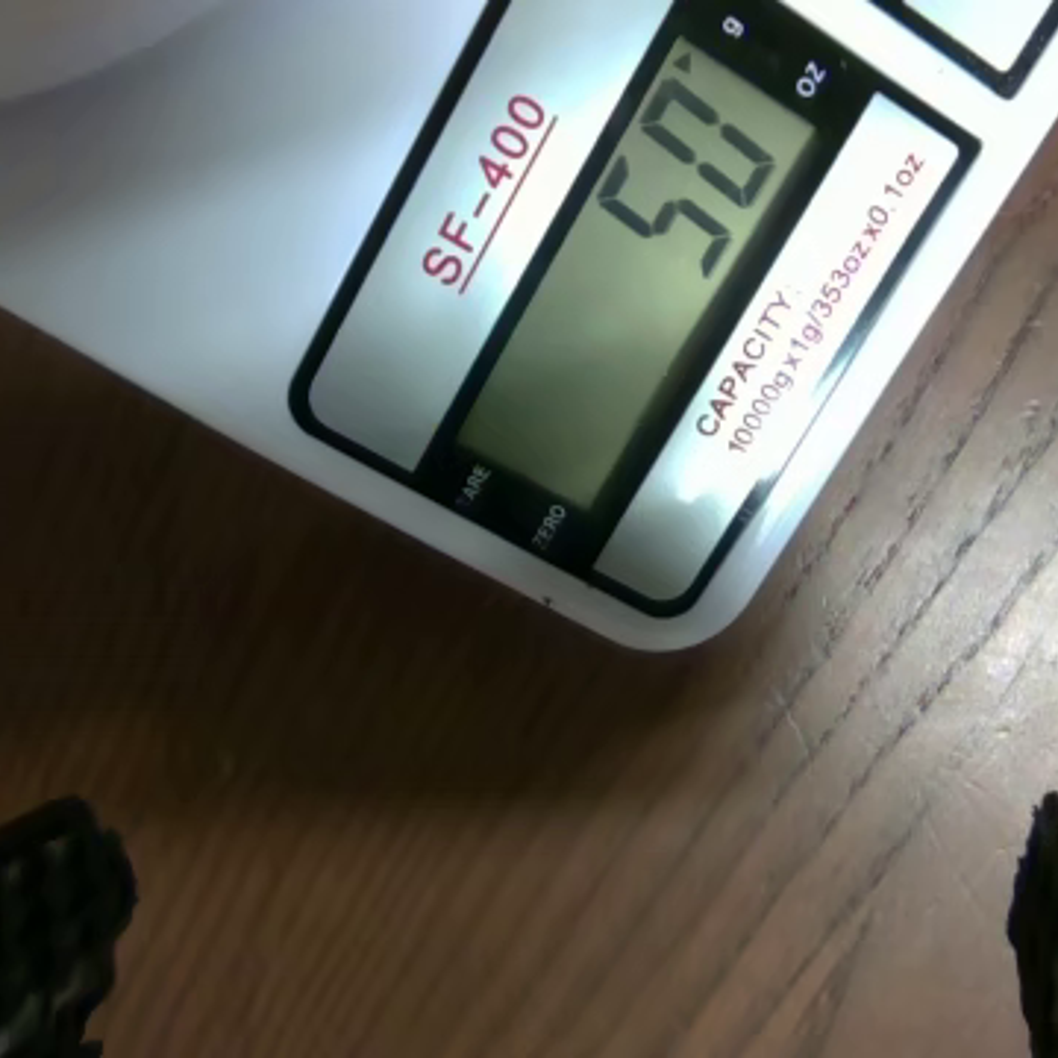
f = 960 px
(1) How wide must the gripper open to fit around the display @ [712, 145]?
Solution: About 0.8 in across.
